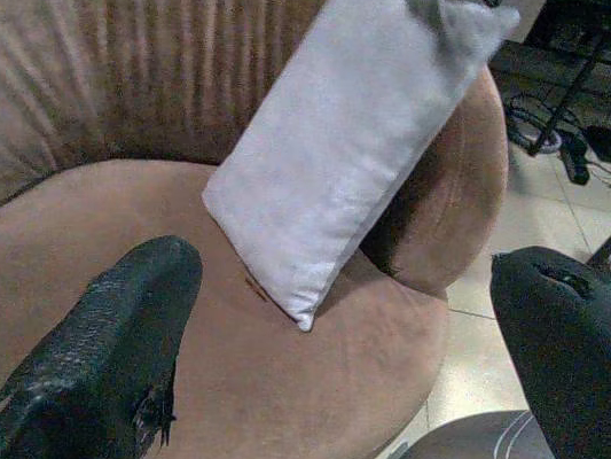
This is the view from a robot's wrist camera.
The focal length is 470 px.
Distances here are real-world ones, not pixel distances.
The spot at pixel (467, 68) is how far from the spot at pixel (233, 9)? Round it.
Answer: 36 centimeters
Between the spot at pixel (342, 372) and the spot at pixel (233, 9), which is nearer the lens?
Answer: the spot at pixel (342, 372)
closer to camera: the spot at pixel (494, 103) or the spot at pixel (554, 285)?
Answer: the spot at pixel (554, 285)
